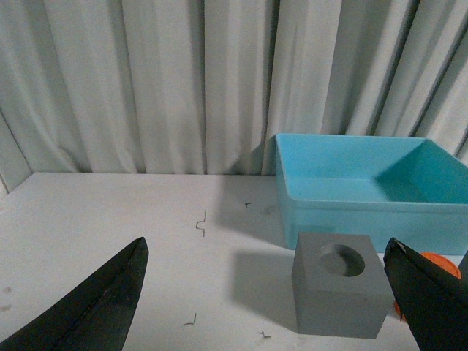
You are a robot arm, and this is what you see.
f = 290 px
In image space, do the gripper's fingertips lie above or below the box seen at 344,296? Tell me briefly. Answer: The gripper's fingertips appear above the box seen at 344,296 in the picture.
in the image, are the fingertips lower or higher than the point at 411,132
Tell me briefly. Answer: In the image, the fingertips appear lower than the point at 411,132.
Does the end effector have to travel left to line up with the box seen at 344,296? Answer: No
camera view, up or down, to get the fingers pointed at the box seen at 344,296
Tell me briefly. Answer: Go down to aim at the box seen at 344,296.
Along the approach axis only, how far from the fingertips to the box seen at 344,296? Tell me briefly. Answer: The box seen at 344,296: 12.1 cm.
